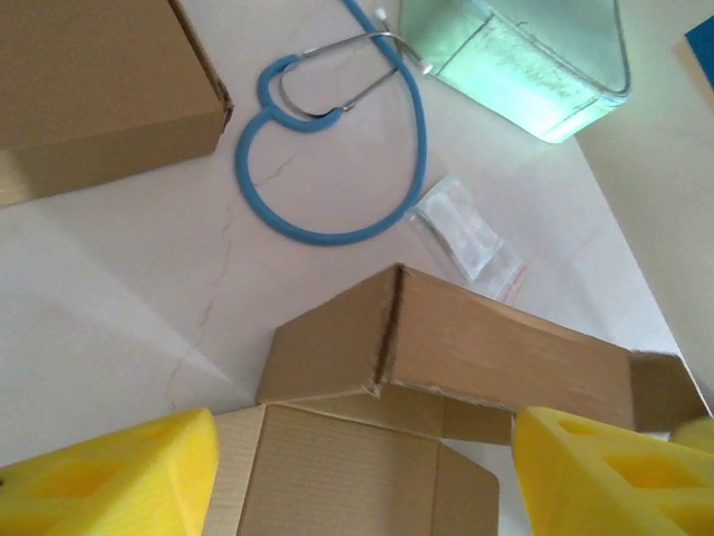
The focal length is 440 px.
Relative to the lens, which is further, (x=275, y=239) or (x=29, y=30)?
(x=275, y=239)

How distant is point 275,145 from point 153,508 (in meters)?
0.308

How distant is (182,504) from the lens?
78 mm

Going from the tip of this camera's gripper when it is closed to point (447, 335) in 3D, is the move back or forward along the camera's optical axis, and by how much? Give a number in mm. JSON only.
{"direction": "forward", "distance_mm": 85}

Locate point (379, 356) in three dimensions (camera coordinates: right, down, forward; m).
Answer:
(0.008, 0.033, 0.165)

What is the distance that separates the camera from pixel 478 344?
0.185m

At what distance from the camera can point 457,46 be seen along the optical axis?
42.1 centimetres

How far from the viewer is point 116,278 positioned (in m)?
0.263

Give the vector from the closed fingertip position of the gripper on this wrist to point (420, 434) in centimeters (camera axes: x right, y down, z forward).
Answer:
(4.6, 9.2, 23.8)

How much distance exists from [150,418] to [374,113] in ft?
1.007

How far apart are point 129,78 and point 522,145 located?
1.352 ft

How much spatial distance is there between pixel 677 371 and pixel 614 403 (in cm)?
6.1

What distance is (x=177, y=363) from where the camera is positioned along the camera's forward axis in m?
0.266

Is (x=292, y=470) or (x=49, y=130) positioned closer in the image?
(x=49, y=130)

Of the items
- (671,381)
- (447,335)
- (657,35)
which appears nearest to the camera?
(447,335)

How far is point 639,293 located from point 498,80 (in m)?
0.313

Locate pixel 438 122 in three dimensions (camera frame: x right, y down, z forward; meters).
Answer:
(0.083, -0.148, 0.446)

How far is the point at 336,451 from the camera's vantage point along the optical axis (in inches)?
11.68

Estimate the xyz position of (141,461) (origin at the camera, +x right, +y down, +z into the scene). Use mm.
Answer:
(-34, 31, 69)

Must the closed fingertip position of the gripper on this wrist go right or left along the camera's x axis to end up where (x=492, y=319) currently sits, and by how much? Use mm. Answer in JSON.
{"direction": "right", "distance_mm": 58}

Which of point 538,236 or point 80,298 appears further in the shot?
point 538,236

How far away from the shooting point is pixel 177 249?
28.5cm

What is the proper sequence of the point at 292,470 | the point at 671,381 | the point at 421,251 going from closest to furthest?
the point at 671,381 < the point at 292,470 < the point at 421,251

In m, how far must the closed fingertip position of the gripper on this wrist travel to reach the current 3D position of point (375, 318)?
0.084

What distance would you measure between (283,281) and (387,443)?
0.139 metres

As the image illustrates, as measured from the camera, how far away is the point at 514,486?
36.1cm

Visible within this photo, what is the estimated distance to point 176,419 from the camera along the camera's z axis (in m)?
0.085
